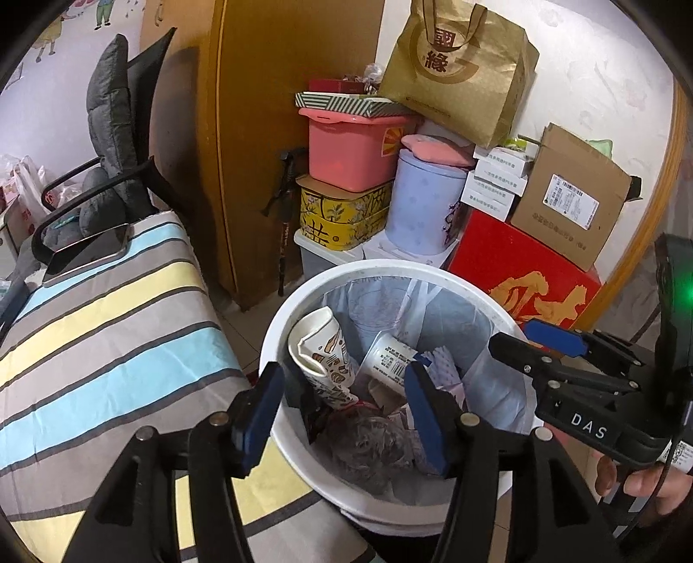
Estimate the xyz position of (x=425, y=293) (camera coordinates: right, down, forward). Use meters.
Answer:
(0.090, -0.005, 0.283)

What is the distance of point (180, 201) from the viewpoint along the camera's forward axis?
49.3cm

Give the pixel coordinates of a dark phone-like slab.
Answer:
[86,256]

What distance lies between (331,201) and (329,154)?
121 mm

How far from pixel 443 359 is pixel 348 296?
0.13 meters

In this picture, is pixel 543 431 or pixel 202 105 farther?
pixel 202 105

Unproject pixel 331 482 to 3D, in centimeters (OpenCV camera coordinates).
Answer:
(-0.7, 10.3, 12.3)

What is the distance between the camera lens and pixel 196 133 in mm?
447

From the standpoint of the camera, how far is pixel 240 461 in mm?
63

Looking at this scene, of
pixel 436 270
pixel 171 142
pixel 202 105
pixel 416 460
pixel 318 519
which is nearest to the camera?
pixel 318 519

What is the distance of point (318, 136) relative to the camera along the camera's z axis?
0.56 metres

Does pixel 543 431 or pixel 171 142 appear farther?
pixel 171 142

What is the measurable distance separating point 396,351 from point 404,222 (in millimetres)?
484

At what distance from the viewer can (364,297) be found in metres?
0.28

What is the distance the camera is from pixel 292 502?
0.384 ft

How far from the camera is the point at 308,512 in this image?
114 millimetres

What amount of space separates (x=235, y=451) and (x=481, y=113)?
0.59m

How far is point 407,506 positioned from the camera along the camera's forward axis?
0.11 m
